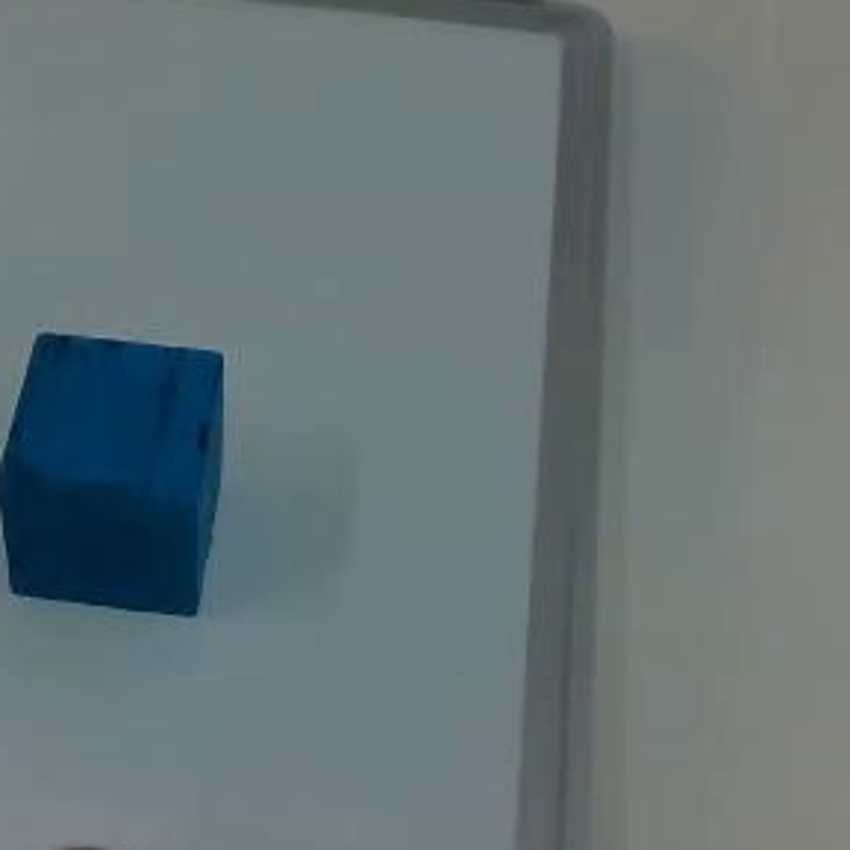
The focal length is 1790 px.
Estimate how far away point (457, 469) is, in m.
0.502
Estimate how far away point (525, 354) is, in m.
0.531
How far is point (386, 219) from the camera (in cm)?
56.9
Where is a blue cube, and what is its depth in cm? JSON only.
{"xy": [113, 448], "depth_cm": 43.8}
